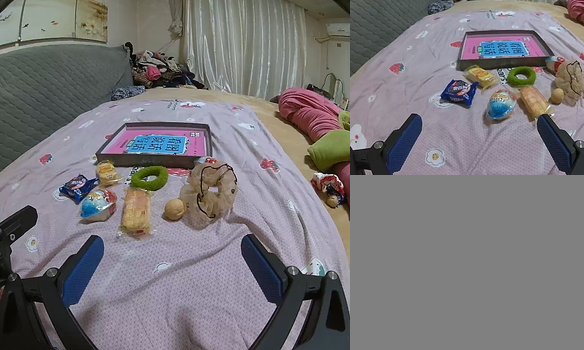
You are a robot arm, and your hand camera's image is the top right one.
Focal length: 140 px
1. is the blue-and-white egg-shaped pack at pixel x=501, y=107 thinner than 1 in across
No.
2. Of the small red-and-white pack at pixel x=553, y=62 and the walnut at pixel x=557, y=95, which lies nearer to the camera?
walnut
3. Which of the long orange biscuit pack at pixel x=534, y=101 and the blue cookie pack at pixel x=459, y=92 is the camera farther from?
blue cookie pack
